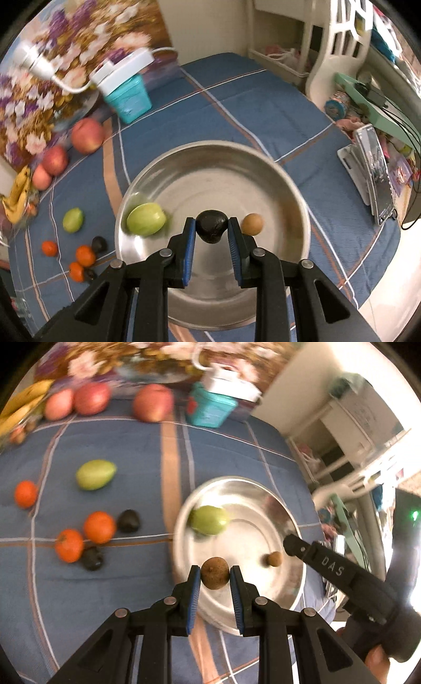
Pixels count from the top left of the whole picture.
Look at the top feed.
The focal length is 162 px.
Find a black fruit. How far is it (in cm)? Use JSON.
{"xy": [212, 229], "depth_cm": 11.5}
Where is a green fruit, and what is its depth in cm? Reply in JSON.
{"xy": [146, 219], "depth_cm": 17.6}
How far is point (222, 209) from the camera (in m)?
0.20
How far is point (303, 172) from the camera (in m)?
0.21
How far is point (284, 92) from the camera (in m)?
0.29
